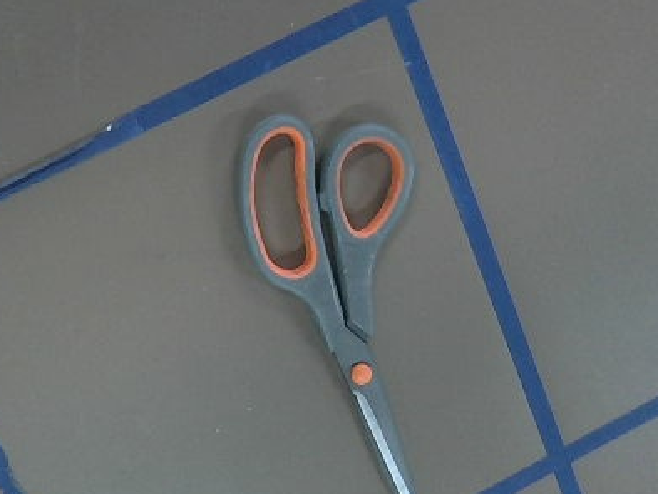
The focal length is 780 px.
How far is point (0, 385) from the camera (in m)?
0.33
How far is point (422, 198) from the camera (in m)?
0.35
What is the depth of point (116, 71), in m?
0.31
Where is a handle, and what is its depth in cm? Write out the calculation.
Location: (310, 280)
Opposite edges: (246, 240), (321, 228)
Size in pixels = √((321 - 246)² + (240 - 228)²) = 76 px
True size ≈ 3.2 cm
Depth = focal length × true size / size in pixels = 780 × 3.2 / 76 = 32.8 cm
